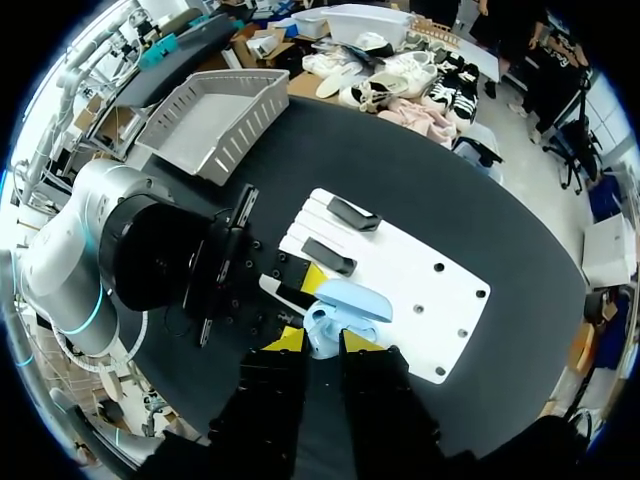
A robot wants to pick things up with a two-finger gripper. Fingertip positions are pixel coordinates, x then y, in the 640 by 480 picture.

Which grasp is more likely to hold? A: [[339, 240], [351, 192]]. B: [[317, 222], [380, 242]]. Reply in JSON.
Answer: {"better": "A", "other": "slips"}

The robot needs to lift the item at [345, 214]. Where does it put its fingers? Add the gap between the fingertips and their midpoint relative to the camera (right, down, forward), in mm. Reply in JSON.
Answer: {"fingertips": [[344, 233], [360, 206]], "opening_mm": 43, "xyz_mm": [36, -41, 269]}

